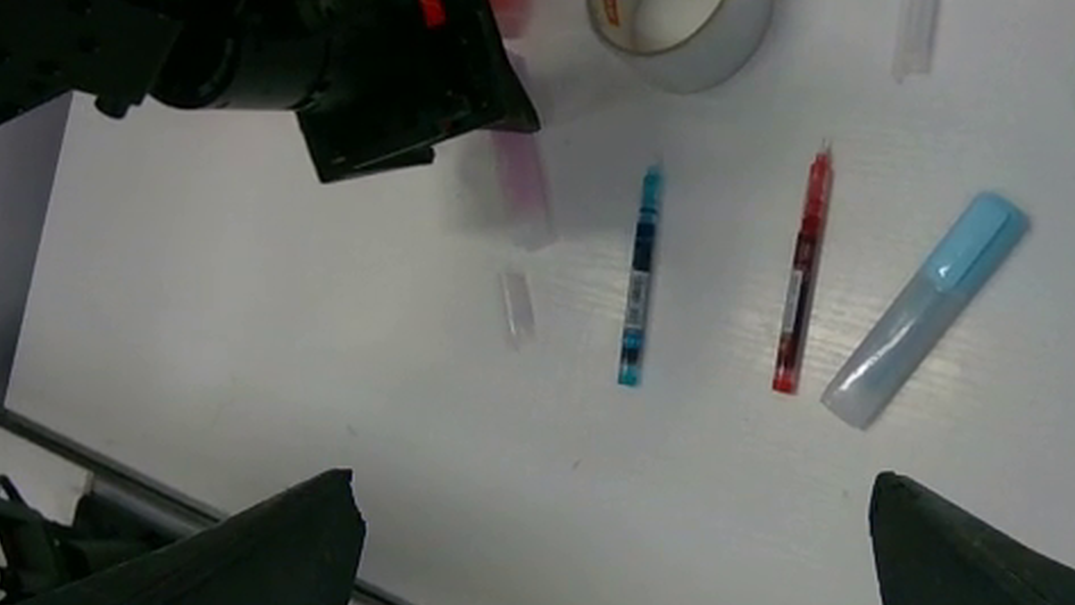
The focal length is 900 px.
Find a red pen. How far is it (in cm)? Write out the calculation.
Position in the image: (801, 267)
Endpoints: (783, 391), (825, 149)
Size in the image = √((825 - 783)² + (391 - 149)²) = 246 px
True size ≈ 11.7 cm
Depth = focal length · true size / size in the image = 900 · 11.7 / 246 = 42.8 cm
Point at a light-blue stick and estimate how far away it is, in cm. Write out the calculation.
Position in the image: (923, 308)
Endpoints: (838, 414), (1010, 202)
Size in the image = √((1010 - 838)² + (414 - 202)²) = 273 px
True size ≈ 11.8 cm
Depth = focal length · true size / size in the image = 900 · 11.8 / 273 = 38.9 cm
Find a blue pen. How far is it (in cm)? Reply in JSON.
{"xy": [642, 271], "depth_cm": 46.6}
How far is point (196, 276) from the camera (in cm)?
63.8
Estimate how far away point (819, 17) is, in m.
0.436
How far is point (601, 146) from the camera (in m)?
0.489
